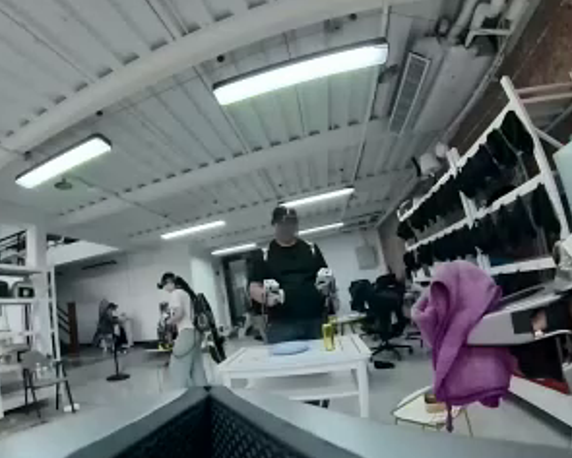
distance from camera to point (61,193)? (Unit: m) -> 3.28
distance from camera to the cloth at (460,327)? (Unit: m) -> 0.27
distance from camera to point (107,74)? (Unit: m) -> 1.81
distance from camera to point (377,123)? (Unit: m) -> 3.60
